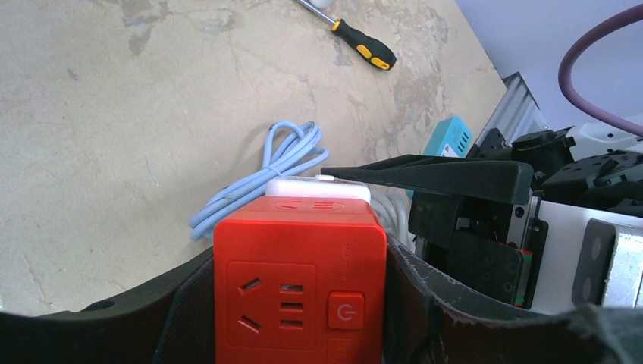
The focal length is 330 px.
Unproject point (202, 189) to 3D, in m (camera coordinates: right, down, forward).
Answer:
(-0.119, 0.005, 0.311)

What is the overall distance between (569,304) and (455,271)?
0.062 m

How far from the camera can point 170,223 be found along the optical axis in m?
0.290

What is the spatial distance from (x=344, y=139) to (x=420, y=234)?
0.205 meters

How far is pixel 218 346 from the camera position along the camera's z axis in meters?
0.105

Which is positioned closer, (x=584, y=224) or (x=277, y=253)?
(x=277, y=253)

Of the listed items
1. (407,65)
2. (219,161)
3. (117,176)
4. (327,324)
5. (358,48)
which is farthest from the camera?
(407,65)

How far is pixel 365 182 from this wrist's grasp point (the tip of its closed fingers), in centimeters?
7.3

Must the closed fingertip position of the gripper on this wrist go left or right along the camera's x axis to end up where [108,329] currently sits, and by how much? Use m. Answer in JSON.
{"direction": "left", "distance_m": 0.031}

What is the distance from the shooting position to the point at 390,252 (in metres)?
0.114

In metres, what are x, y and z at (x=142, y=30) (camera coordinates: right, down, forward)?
(-0.176, -0.147, 0.308)

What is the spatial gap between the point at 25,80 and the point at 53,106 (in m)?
0.026

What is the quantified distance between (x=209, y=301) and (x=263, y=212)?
0.035 meters

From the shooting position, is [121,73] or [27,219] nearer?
[27,219]

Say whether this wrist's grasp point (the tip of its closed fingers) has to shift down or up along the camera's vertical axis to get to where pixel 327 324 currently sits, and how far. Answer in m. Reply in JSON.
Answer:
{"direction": "down", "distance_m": 0.021}

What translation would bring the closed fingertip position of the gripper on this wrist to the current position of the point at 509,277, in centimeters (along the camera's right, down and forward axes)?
(10.5, 2.4, 2.2)

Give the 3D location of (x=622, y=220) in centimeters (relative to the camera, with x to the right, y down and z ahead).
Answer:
(13.0, 1.6, 14.2)

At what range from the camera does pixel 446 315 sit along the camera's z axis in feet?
0.249

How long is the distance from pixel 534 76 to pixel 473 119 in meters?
0.230

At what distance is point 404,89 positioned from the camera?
1.634 feet

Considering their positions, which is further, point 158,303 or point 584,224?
point 584,224

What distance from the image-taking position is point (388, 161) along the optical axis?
24.4 cm

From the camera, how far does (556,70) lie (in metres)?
0.652

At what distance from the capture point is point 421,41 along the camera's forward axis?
0.545 meters

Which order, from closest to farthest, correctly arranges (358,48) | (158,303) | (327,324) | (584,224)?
1. (158,303)
2. (327,324)
3. (584,224)
4. (358,48)

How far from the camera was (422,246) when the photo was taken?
0.242 meters

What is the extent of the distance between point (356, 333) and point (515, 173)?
4.48 inches
